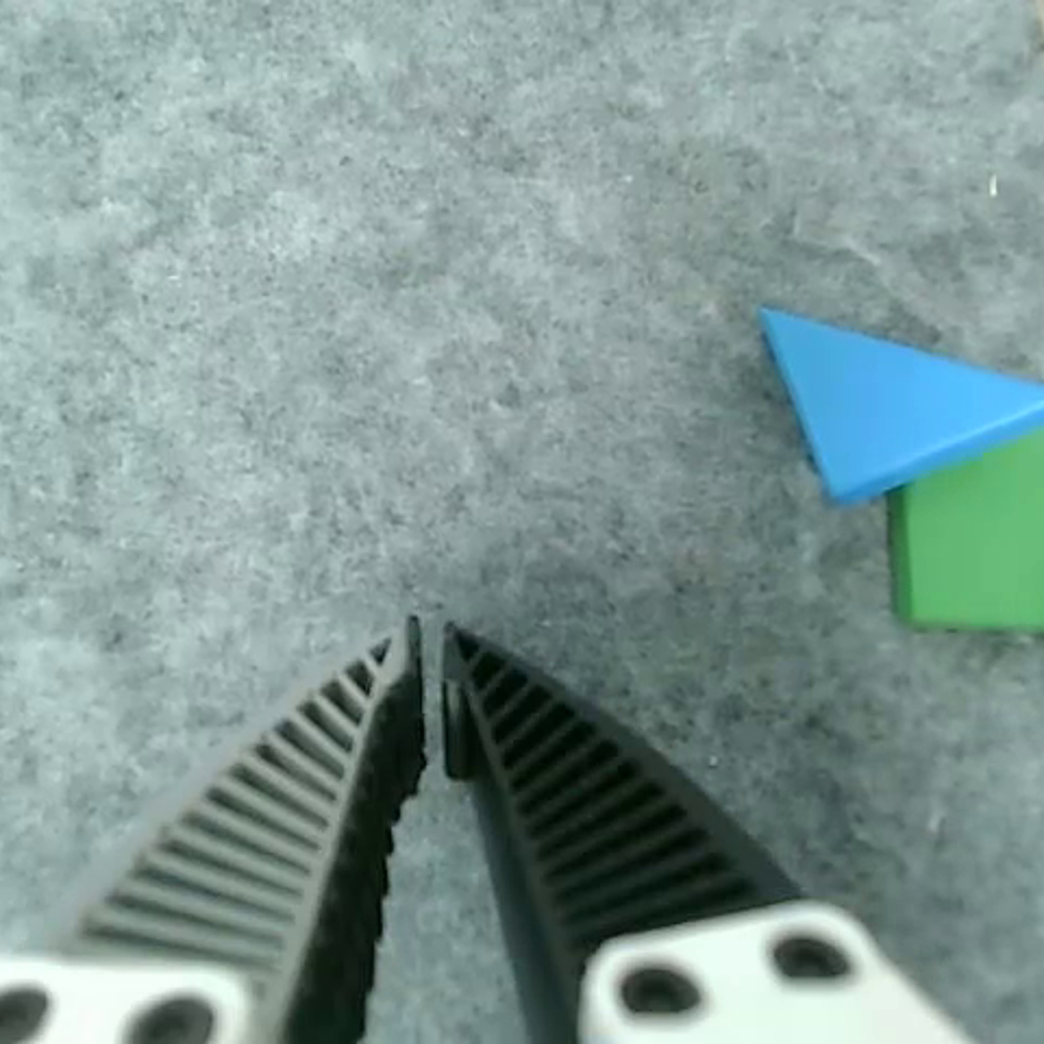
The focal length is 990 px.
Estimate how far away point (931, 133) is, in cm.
16.0
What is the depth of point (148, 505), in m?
0.147
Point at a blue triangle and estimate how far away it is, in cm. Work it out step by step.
Location: (901, 403)
Edge pixels: (883, 490), (922, 351)
Size in the image = sqrt((922 - 883)**2 + (490 - 351)**2) = 144 px
Real size ~ 2.0 cm
Distance = focal length * real size / size in the image = 990 * 2.0 / 144 = 13.8 cm
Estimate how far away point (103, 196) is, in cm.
15.8
